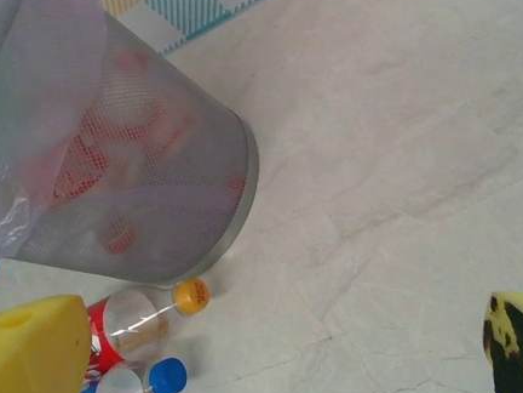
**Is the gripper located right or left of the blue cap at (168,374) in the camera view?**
right

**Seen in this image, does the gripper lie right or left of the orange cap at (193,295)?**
right

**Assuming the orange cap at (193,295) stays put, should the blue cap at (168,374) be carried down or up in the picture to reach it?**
up

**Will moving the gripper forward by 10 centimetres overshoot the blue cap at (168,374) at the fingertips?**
no

